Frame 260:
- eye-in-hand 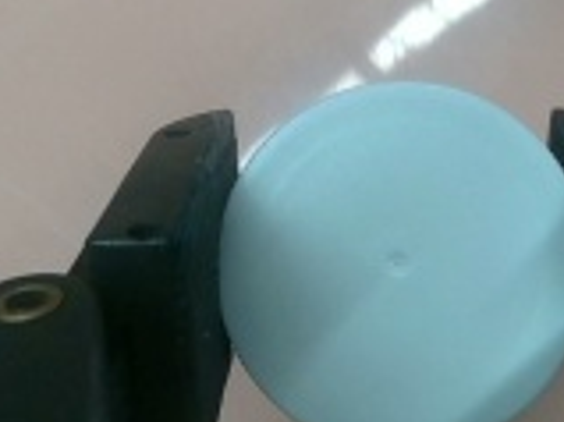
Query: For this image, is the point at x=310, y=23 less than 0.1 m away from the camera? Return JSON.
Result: {"answer": false}
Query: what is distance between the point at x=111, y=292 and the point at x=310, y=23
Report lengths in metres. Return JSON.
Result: {"answer_m": 0.099}
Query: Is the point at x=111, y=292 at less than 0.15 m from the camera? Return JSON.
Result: {"answer": true}
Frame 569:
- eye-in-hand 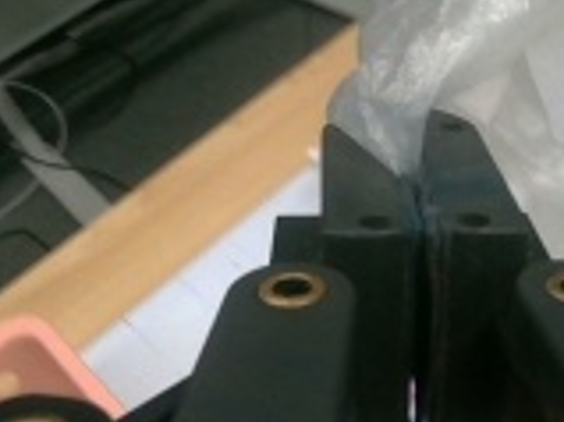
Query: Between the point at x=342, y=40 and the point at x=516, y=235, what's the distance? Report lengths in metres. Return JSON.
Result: {"answer_m": 0.429}
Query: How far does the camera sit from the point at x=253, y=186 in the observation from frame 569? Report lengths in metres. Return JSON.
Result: {"answer_m": 0.420}
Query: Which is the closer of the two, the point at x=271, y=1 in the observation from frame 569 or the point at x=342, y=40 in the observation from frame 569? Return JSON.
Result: {"answer": "point at x=342, y=40 in the observation from frame 569"}
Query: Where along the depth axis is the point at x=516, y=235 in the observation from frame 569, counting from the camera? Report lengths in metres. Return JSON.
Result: {"answer_m": 0.085}
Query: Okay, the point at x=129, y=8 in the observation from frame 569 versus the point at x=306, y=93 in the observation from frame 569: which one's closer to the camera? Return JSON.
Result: {"answer": "point at x=306, y=93 in the observation from frame 569"}
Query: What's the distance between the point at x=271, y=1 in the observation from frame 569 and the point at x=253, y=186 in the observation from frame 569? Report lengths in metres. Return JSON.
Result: {"answer_m": 1.546}
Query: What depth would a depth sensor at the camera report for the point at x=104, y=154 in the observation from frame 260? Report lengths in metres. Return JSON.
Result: {"answer_m": 0.172}
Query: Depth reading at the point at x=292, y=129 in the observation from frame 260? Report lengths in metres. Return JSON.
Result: {"answer_m": 0.098}
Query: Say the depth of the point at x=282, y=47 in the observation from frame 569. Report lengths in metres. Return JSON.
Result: {"answer_m": 1.735}
